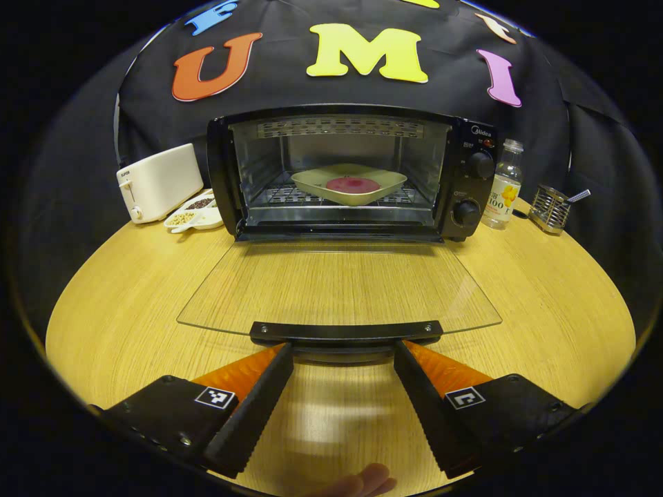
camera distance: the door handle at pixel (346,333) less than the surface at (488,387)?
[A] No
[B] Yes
A

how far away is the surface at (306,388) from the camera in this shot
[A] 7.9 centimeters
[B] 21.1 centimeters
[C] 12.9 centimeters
C

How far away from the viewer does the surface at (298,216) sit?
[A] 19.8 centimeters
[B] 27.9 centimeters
B

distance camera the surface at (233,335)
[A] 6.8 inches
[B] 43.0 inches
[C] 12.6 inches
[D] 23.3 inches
A

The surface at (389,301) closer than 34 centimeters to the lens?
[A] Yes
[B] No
A

